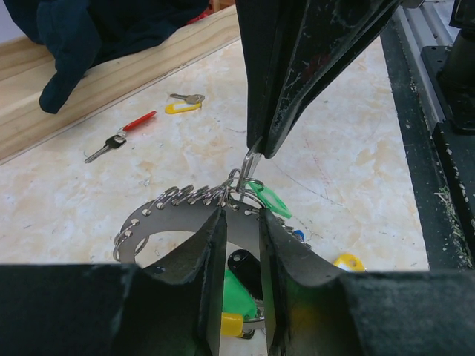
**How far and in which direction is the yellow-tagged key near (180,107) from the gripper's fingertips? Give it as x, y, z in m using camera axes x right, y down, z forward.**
-0.083, -0.116, 0.245

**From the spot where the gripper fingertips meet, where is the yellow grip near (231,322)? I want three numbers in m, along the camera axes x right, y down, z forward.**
-0.007, 0.076, 0.042

